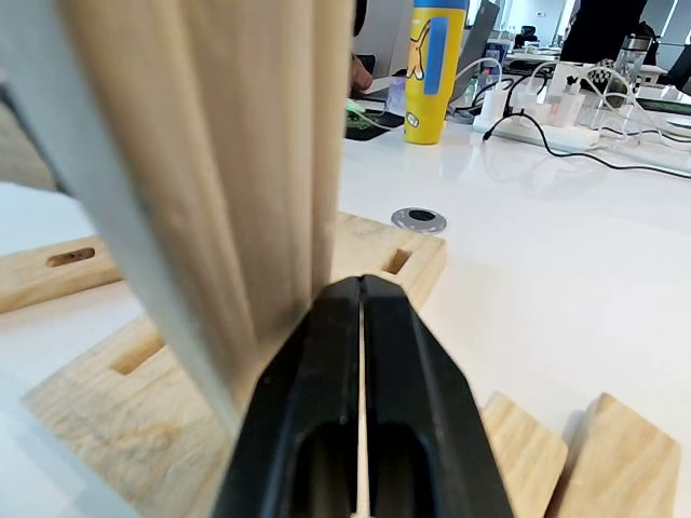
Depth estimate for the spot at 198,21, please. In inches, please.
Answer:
Maybe 1.7in.
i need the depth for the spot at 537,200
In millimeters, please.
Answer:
403mm.
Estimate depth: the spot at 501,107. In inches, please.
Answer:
I'd estimate 26.2in.
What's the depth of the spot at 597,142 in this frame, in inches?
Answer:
It's roughly 23.9in from the lens.
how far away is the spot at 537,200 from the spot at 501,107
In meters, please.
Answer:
It's about 0.370m.
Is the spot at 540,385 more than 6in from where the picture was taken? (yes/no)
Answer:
yes
